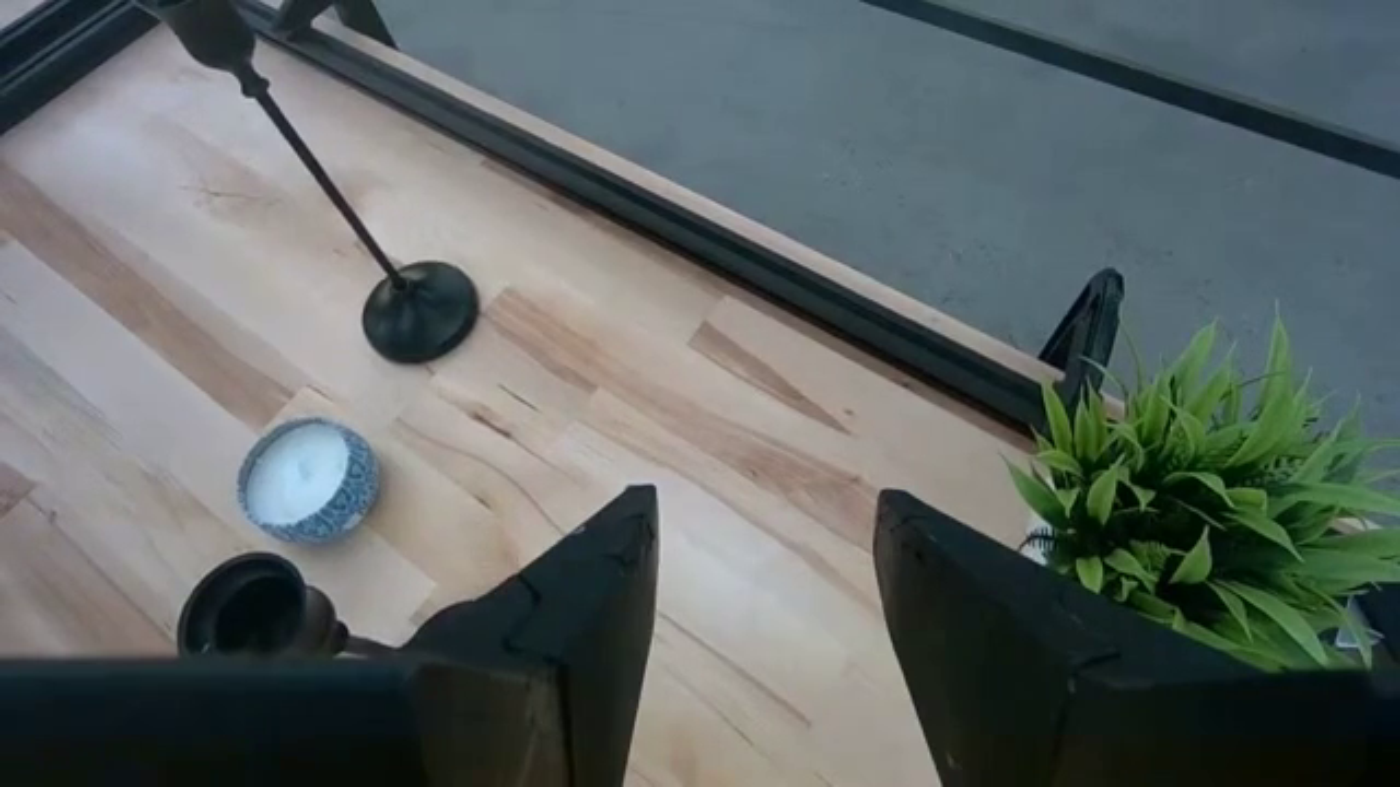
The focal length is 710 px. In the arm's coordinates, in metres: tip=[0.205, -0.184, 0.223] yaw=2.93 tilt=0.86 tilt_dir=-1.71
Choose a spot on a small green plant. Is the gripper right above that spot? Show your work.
Small green plant: at (1193, 492)
Going straight down, the gripper lands at: (770, 688)
Gap right in the image ≈ 0.128 m
Gap up in the image ≈ 0.040 m
Image right, in the arm's axes = (cos(yaw), sin(yaw)) = (cos(2.93), sin(2.93)) = (-0.978, 0.210)
Image up, in the arm's axes = (-sin(yaw), cos(yaw)) = (-0.210, -0.978)
Move = gap right * image right + gap up * image up = 0.128 * (-0.978, 0.210) + 0.040 * (-0.210, -0.978) = (-0.134, -0.012) m
New position = tip + move = (0.205, -0.184) + (-0.134, -0.012) = (0.071, -0.196) m
Length of the move = sqrt((-0.134)^2 + (-0.012)^2) = 0.135 m
Lined up (within 0.02 m)? 0.135 >= 0.02, so no
